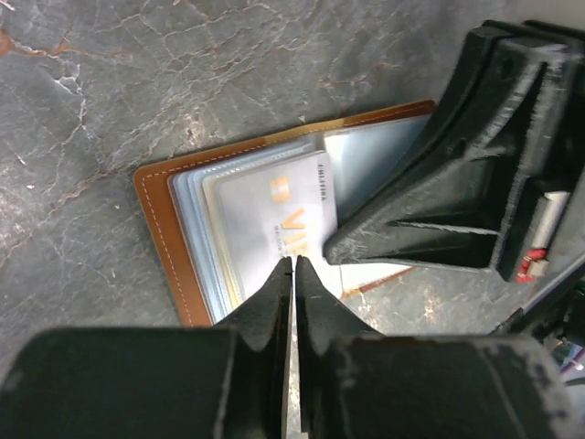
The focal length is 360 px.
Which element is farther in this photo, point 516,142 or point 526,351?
point 516,142

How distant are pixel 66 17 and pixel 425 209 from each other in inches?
6.27

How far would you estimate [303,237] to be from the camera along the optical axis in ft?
0.576

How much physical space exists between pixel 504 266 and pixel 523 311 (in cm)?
23.5

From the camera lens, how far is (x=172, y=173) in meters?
0.146

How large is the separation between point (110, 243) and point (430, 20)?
0.201 meters

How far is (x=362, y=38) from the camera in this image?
0.591 feet

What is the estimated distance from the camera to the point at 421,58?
203 millimetres

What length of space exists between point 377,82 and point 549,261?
0.120 metres

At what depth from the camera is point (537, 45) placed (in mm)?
121

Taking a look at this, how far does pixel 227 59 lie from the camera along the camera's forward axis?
15.0 cm

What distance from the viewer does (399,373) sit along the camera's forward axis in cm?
3.1

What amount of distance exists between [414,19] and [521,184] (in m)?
0.111

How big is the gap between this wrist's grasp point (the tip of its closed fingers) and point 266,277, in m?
0.028

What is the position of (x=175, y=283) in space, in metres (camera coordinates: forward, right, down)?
(0.158, -0.054, 0.028)

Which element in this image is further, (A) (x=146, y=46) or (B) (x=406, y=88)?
(B) (x=406, y=88)

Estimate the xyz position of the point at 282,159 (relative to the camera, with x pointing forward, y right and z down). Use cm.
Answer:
(15.9, -0.7, -2.7)

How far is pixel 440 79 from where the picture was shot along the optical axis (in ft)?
0.704

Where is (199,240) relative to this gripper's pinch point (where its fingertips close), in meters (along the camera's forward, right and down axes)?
(0.002, -0.039, -0.011)

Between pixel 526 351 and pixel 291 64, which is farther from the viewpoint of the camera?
pixel 291 64

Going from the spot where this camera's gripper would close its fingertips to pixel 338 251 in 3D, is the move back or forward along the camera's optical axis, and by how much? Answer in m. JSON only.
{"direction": "forward", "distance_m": 0.030}

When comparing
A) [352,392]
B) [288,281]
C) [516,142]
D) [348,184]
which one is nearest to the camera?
[352,392]

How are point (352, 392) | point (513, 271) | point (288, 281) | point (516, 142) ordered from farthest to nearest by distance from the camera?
point (513, 271), point (516, 142), point (288, 281), point (352, 392)

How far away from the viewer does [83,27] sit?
0.404 ft

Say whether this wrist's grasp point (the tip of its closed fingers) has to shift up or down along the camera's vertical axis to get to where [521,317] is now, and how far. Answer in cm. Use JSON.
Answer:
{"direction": "down", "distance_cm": 7.6}

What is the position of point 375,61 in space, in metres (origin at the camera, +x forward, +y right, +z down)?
(0.188, 0.041, -0.084)
